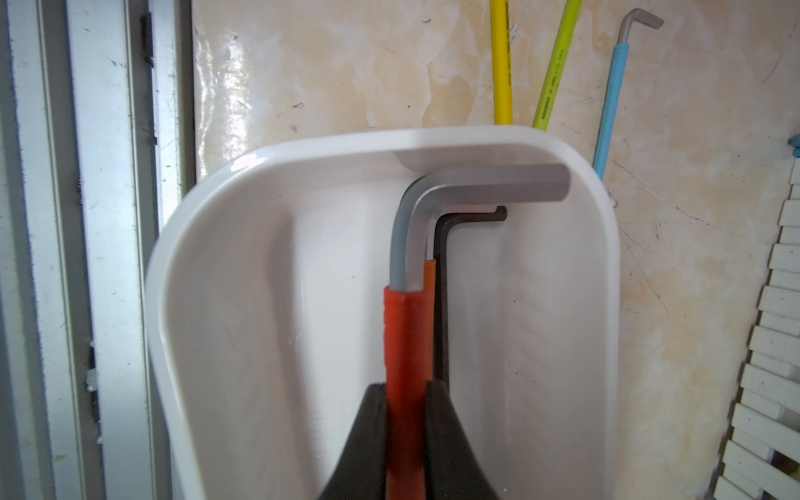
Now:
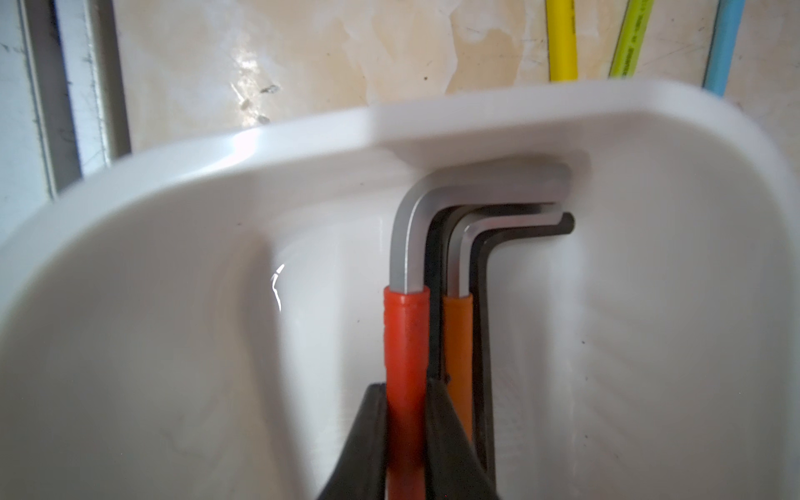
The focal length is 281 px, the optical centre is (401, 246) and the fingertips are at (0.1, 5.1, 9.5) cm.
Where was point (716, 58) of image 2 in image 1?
[607, 108]
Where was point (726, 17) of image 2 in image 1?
[612, 82]
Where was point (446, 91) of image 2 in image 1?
[423, 116]
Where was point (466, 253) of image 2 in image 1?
[432, 228]
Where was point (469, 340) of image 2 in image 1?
[432, 292]
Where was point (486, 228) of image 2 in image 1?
[447, 212]
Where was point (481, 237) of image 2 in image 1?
[443, 218]
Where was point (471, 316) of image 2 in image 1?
[434, 275]
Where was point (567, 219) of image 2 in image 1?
[501, 210]
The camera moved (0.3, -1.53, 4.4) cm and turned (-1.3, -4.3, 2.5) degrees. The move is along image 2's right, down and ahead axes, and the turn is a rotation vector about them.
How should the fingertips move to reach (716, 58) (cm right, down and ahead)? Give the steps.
Same point in image 1: (607, 108)
Lens distortion: small
With the camera's turn undone = (607, 108) rotated by (1.3, 4.3, -2.5) degrees = (637, 81)
Disparity in x = 637 - 716 = -79 px
Pixels from centre = 637 - 401 = 236 px
Depth = (focal length × move right - pixels from centre × move ahead) / disparity = (281 × 0.3 - 236 × 4.4) / (-79) = (84.3 - 1038.4) / (-79) = -954.1 / (-79) = 12.1 cm
Right of the camera ≈ 13.7 cm
Down from the camera ≈ -7.6 cm
Offset = (right, down, depth) - fingertips = (13.7, -7.6, 12.1) - (0.1, 5.1, 9.5) = (13.6, -12.7, 2.6) cm
Between the fingers? no
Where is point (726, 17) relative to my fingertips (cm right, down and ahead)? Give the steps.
Same point in image 1: (612, 82)
Lens distortion: small
With the camera's turn undone = (612, 82) rotated by (1.3, 4.3, -2.5) degrees = (642, 52)
Disparity in x = 642 - 726 = -84 px
Pixels from centre = 642 - 401 = 241 px
Depth = (focal length × move right - pixels from centre × move ahead) / disparity = (281 × 0.3 - 241 × 4.4) / (-84) = (84.3 - 1060.4) / (-84) = -976.1 / (-84) = 11.6 cm
Right of the camera ≈ 13.5 cm
Down from the camera ≈ -8.9 cm
Offset = (right, down, depth) - fingertips = (13.5, -8.9, 11.6) - (0.1, 5.1, 9.5) = (13.4, -14.0, 2.1) cm
Between the fingers? no
